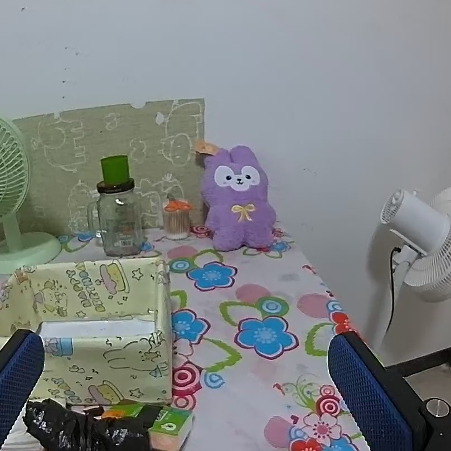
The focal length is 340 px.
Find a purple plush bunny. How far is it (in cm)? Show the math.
Pixel: (239, 202)
Opposite edges: (203, 202), (268, 196)
Span in the image = √((268 - 203)² + (202 - 196)²) = 65 px
Actual span ≈ 13.2 cm
Depth = focal length × actual span / span in the image = 340 × 13.2 / 65 = 69.0 cm
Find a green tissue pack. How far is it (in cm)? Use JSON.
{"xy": [169, 425], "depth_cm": 26.2}
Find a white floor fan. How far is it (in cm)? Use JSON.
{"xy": [439, 244], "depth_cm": 61.9}
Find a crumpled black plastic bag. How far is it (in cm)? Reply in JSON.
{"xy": [88, 436], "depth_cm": 23.4}
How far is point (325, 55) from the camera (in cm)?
66.1
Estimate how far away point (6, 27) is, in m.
0.594
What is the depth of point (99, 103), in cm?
68.5
